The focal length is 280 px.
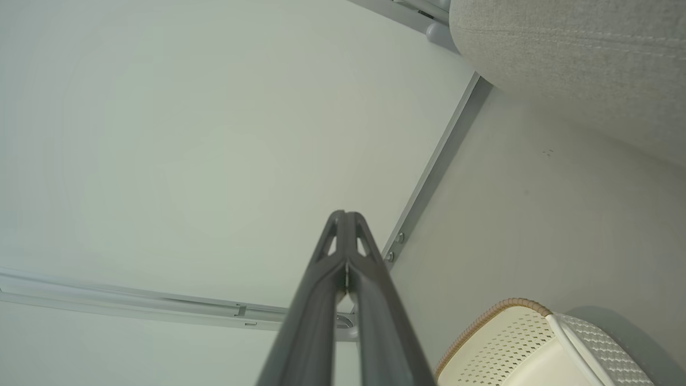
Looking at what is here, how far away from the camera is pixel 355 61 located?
2.045 ft

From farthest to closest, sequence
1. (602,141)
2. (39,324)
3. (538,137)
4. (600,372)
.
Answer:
(39,324) → (538,137) → (602,141) → (600,372)

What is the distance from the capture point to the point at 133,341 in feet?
2.244

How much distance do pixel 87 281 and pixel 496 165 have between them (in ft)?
3.908

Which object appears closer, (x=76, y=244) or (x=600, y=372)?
(x=600, y=372)

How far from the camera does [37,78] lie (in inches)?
21.39

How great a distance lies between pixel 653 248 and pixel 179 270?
3.477 ft

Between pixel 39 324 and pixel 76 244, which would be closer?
pixel 39 324

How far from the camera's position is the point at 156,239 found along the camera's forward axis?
795 millimetres

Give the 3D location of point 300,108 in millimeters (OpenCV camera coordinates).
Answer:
(-99, -198, 661)

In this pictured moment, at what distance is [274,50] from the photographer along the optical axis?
59.4 cm

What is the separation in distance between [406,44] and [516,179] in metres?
0.370

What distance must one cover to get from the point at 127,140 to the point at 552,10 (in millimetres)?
793

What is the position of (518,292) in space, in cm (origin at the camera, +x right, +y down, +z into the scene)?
(32.3, 18.3, 51.6)

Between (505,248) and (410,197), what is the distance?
307 millimetres

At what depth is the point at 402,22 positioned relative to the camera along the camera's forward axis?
594 millimetres

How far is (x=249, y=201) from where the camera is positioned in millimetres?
773

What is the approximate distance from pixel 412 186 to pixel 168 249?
0.738m

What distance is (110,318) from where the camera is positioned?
0.713m

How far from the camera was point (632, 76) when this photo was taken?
0.534 feet

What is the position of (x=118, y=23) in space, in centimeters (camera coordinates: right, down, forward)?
(-44.1, -33.4, 52.6)

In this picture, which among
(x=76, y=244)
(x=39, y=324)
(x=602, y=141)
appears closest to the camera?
(x=602, y=141)
